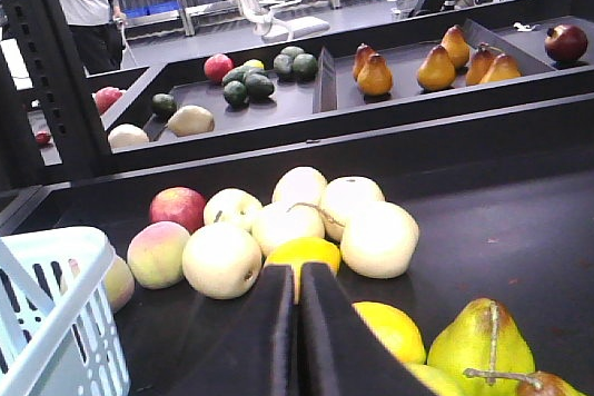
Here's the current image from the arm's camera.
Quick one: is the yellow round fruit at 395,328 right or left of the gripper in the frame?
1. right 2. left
1. right
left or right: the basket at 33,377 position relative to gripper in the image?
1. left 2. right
1. left
